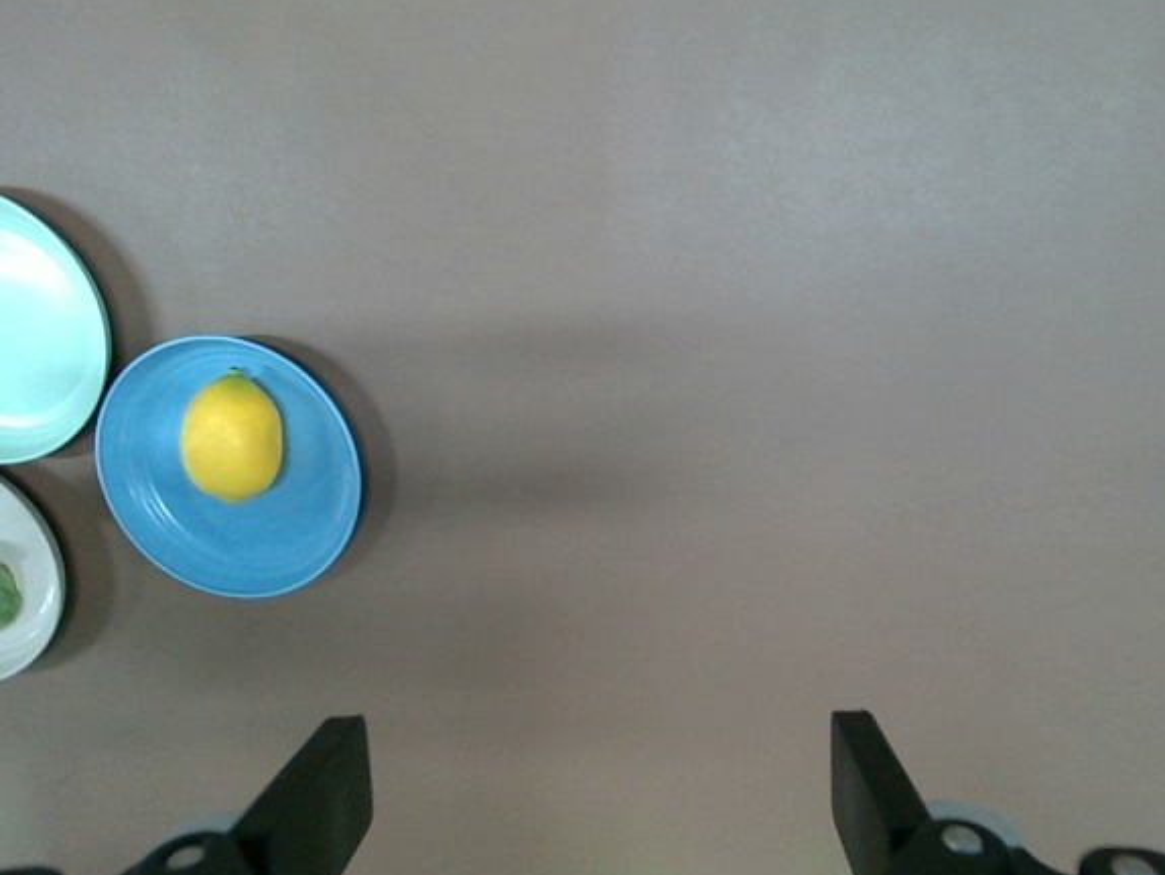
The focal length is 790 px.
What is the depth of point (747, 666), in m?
0.604
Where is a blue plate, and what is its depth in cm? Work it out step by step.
Pixel: (268, 545)
Opposite edges: (128, 366), (328, 565)
Size in the image = sqrt((328 - 128)**2 + (565 - 366)**2) = 282 px
Real size ~ 19.8 cm
Distance = focal length * real size / size in the image = 790 * 19.8 / 282 = 55.5 cm
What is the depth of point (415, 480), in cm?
58.5
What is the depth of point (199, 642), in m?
0.632
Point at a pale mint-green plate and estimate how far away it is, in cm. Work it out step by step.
Pixel: (55, 344)
Opposite edges: (55, 234), (55, 449)
Size in the image = 449 - 234 = 215 px
Real size ~ 15.4 cm
Distance = focal length * real size / size in the image = 790 * 15.4 / 215 = 56.6 cm
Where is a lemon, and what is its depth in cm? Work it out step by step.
Pixel: (232, 433)
Opposite edges: (231, 370), (231, 502)
Size in the image = 502 - 370 = 132 px
Real size ~ 9.1 cm
Distance = focal length * real size / size in the image = 790 * 9.1 / 132 = 54.5 cm
